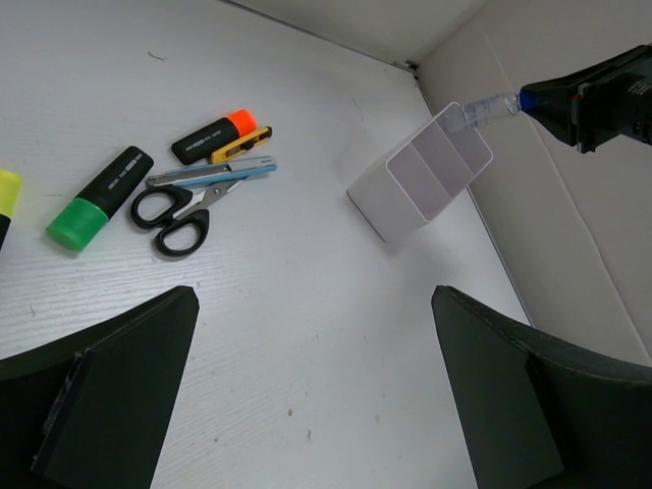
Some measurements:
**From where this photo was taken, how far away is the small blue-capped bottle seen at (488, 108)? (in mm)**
Somewhere near 497 mm.

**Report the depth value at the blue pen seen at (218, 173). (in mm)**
It's 382 mm away.

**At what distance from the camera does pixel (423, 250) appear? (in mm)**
Depth: 595 mm.

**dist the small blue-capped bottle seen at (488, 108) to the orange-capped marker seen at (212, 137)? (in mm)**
My estimate is 339 mm.

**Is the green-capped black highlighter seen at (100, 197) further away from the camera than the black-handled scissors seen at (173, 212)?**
Nope.

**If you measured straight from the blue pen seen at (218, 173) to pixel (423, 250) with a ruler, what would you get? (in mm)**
Roughly 334 mm.

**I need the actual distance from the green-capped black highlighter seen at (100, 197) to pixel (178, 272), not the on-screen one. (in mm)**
About 81 mm apart.

